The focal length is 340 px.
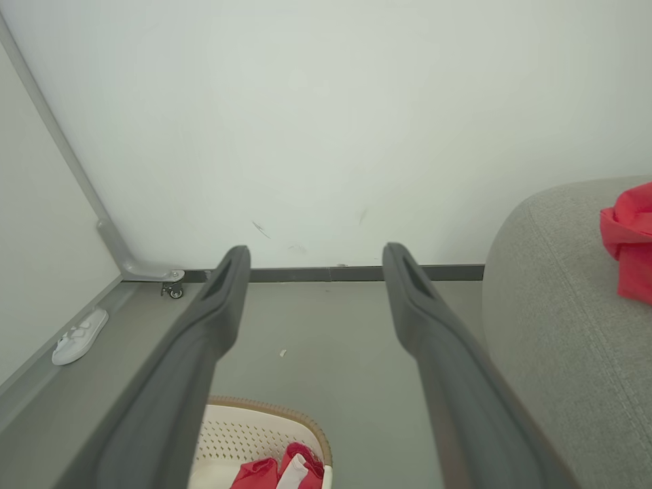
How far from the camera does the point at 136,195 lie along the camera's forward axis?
84.8 centimetres

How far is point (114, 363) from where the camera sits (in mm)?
777

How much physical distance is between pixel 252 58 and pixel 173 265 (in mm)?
632

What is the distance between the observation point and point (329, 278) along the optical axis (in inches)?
35.08

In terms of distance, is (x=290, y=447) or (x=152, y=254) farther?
(x=152, y=254)

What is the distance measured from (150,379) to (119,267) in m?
1.049

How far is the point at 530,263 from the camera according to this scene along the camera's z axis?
378 mm

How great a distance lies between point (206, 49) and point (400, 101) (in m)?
0.375

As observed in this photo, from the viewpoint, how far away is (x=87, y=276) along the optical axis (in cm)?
84.4

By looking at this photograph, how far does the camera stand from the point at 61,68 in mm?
683

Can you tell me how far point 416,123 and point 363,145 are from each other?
0.103m

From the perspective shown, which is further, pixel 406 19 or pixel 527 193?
pixel 527 193

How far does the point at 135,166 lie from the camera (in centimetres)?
79.4

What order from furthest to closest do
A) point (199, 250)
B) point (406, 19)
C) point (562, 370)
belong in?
point (199, 250)
point (406, 19)
point (562, 370)

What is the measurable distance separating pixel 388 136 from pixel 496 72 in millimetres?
195

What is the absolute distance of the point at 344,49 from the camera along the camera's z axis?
0.575 metres

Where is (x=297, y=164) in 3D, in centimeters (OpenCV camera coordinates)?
(-6.1, -17.1, 71.8)

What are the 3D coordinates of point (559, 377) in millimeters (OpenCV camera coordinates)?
(190, 109, 287)

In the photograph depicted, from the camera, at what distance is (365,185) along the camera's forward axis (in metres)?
0.720

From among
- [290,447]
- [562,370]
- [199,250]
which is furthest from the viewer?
[199,250]

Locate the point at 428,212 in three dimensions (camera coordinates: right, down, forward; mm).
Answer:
(215, -67, 733)

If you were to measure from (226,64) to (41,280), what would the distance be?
65.0 cm
